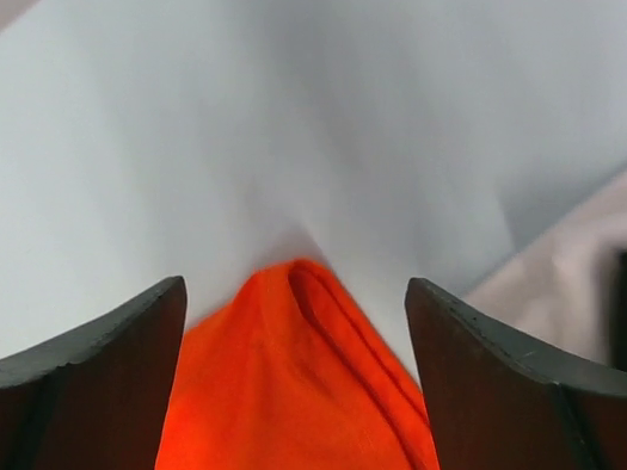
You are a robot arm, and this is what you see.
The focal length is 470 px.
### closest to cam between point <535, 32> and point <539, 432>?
point <539, 432>

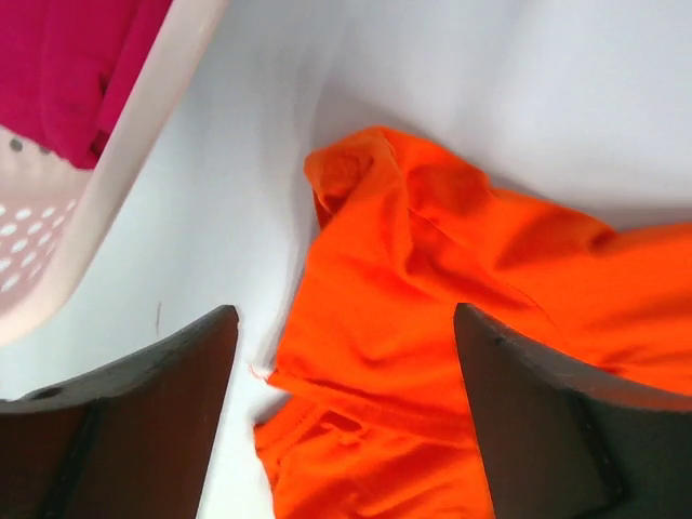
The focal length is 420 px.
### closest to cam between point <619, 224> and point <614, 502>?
point <614, 502>

